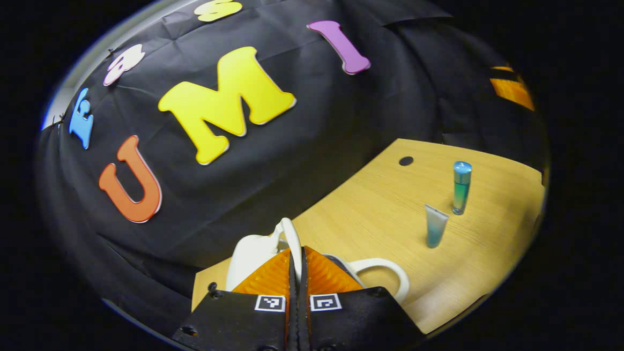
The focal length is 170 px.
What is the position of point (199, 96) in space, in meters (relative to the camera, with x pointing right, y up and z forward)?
(-0.344, 0.285, 0.394)

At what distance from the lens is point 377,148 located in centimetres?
65.9

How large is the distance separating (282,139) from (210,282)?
631 mm

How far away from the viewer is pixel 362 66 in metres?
0.538

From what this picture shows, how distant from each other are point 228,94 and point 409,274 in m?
0.688

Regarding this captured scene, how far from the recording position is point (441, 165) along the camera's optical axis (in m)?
0.429

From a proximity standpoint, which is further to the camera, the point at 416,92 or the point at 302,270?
the point at 416,92

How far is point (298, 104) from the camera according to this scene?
51.3 centimetres

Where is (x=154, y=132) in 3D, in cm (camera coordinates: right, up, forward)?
(-50.8, 16.4, 36.5)

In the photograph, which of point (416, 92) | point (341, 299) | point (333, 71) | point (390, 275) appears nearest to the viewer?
point (341, 299)

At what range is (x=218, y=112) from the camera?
17.07 inches

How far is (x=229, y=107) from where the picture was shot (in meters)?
0.441

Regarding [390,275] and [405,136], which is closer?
[390,275]

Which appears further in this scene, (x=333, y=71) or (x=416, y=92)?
(x=416, y=92)

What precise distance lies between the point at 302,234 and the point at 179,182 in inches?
17.45

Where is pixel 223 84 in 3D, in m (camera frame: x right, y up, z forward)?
(-0.267, 0.324, 0.413)

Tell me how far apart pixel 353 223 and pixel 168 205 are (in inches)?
23.81

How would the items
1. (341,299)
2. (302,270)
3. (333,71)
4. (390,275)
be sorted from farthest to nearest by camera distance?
(333,71), (390,275), (302,270), (341,299)

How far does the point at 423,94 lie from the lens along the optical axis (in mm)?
662

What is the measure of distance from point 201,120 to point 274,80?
10.74 inches

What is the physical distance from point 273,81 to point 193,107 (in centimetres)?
27.1

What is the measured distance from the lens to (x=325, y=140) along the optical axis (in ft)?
1.886

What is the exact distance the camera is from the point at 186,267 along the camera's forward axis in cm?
48.5
